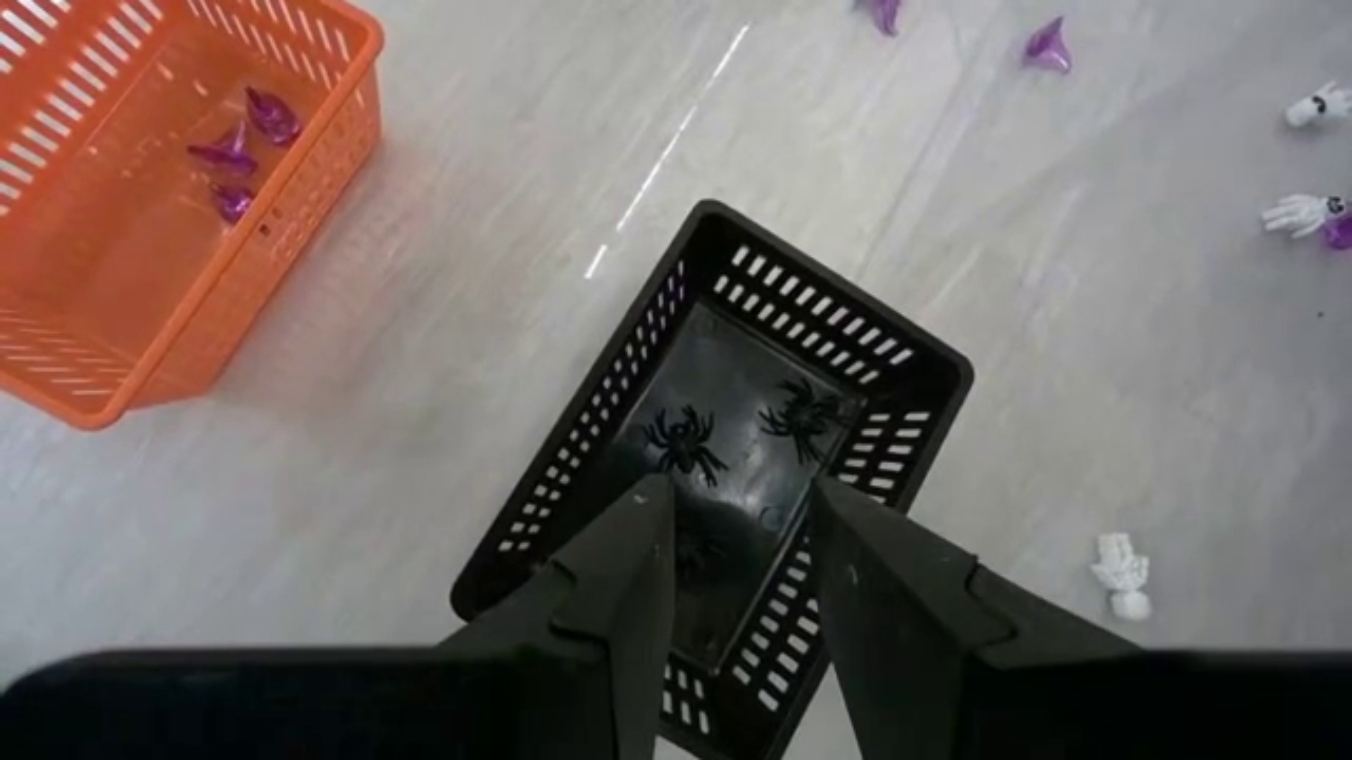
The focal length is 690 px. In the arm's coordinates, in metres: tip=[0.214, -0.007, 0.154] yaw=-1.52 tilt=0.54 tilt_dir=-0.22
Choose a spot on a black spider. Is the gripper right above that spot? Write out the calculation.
Black spider: pixel (683, 440)
Going straight down, the gripper lands at: (645, 505)
Offset right in the image ≈ 0.014 m
Offset up in the image ≈ 0.025 m
Image right, in the arm's axes = (cos(yaw), sin(yaw)) = (cos(-1.52), sin(-1.52)) = (0.051, -0.999)
Image up, in the arm's axes = (-sin(yaw), cos(yaw)) = (0.999, 0.051)
Move = offset right · image right + offset up · image up = 0.014 · (0.051, -0.999) + 0.025 · (0.999, 0.051) = (0.026, -0.013) m
Goal = tip + move = (0.214, -0.007) + (0.026, -0.013) = (0.240, -0.020) m
Length of the move = √(0.026² + (-0.013)²) = 0.029 m
Lined up (within 0.02 m)? 0.029 ≥ 0.02, so no
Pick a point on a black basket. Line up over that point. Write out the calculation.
Black basket: pixel (744, 319)
Going straight down, the gripper lands at: (645, 505)
Offset right in the image ≈ 0.039 m
Offset up in the image ≈ 0.073 m
Image right, in the arm's axes = (cos(yaw), sin(yaw)) = (cos(-1.52), sin(-1.52)) = (0.051, -0.999)
Image up, in the arm's axes = (-sin(yaw), cos(yaw)) = (0.999, 0.051)
Move = offset right · image right + offset up · image up = 0.039 · (0.051, -0.999) + 0.073 · (0.999, 0.051) = (0.075, -0.035) m
Goal = tip + move = (0.214, -0.007) + (0.075, -0.035) = (0.289, -0.042) m
Length of the move = √(0.075² + (-0.035)²) = 0.083 m
Lined up already (within 0.02 m)? 0.083 ≥ 0.02, so no
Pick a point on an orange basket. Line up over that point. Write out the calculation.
Orange basket: pixel (138, 283)
Going straight down, the gripper lands at: (645, 505)
Offset right in the image ≈ -0.188 m
Offset up in the image ≈ 0.081 m
Image right, in the arm's axes = (cos(yaw), sin(yaw)) = (cos(-1.52), sin(-1.52)) = (0.051, -0.999)
Image up, in the arm's axes = (-sin(yaw), cos(yaw)) = (0.999, 0.051)
Move = offset right · image right + offset up · image up = -0.188 · (0.051, -0.999) + 0.081 · (0.999, 0.051) = (0.071, 0.192) m
Goal = tip + move = (0.214, -0.007) + (0.071, 0.192) = (0.285, 0.185) m
Length of the move = √(0.071² + 0.192²) = 0.205 m
Lined up already (within 0.02 m)? 0.205 ≥ 0.02, so no
